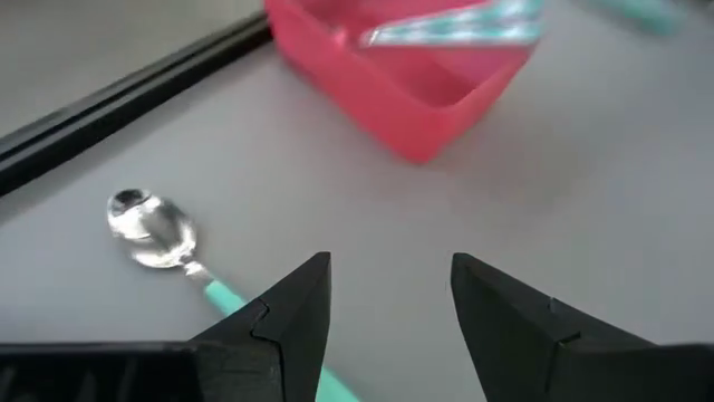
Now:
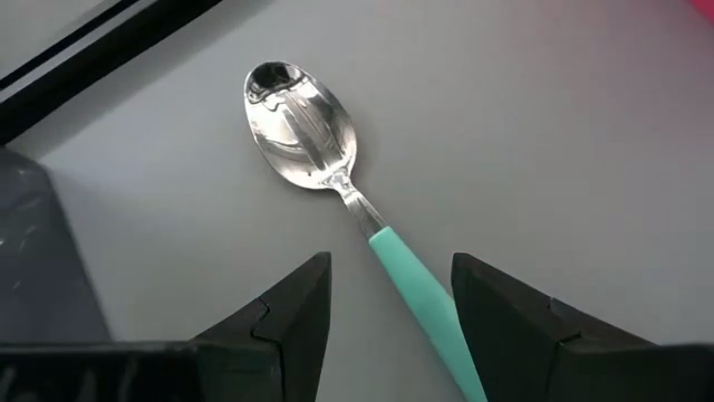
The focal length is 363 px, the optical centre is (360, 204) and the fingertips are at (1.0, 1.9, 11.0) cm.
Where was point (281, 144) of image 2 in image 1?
[135, 239]
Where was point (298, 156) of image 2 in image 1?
[148, 246]
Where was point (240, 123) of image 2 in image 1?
[103, 230]
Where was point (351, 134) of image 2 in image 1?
[189, 226]
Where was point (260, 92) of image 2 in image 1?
[121, 208]
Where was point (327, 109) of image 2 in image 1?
[168, 213]
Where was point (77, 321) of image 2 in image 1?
out of view
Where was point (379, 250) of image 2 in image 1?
[213, 297]
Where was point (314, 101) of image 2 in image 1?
[158, 208]
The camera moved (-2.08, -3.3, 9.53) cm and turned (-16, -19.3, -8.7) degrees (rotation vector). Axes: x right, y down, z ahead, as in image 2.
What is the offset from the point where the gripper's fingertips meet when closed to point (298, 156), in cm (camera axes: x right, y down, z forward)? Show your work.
In image 1: (148, 246)
Lens distortion: small
Without the rotation = (148, 246) rotated by (16, 19.3, 8.7) degrees = (292, 124)
Disparity in y = 124 − 156 = -32 px
Pixels from centre = 124 − 204 = -80 px
Depth = (focal length × move down − pixels from centre × move ahead) ÷ disparity = (363 × (-3.3) − (-80) × 9.53) ÷ (-32) = (-1197.9 − (-762.4)) ÷ (-32) = -435.5 ÷ (-32) = 13.6 cm
Right of the camera = (x − centre x) × depth ÷ focal length = (298 − 360) × 13.6 ÷ 363 = -2.3 cm
Down from the camera = (y − centre y) × depth ÷ focal length = (156 − 204) × 13.6 ÷ 363 = -1.8 cm
Offset = (right, down, depth) − fingertips = (-2.3, -1.8, 13.6) − (1.0, 1.9, 11.0) = (-3.3, -3.7, 2.6) cm
Between the fingers? no
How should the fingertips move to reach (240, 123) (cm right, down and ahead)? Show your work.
In image 1: (103, 230)
Lens distortion: small, but there's too little parallax to triangulate reliably
Depth by eye ≈ 16.0 cm
Right of the camera = (x − centre x) × depth ÷ focal length = (240 − 360) × 16.0 ÷ 363 = -5.3 cm
Down from the camera = (y − centre y) × depth ÷ focal length = (123 − 204) × 16.0 ÷ 363 = -3.6 cm
Offset = (right, down, depth) − fingertips = (-5.3, -3.6, 16.0) − (1.0, 1.9, 11.0) = (-6.3, -5.5, 5.0) cm
Between the fingers? no
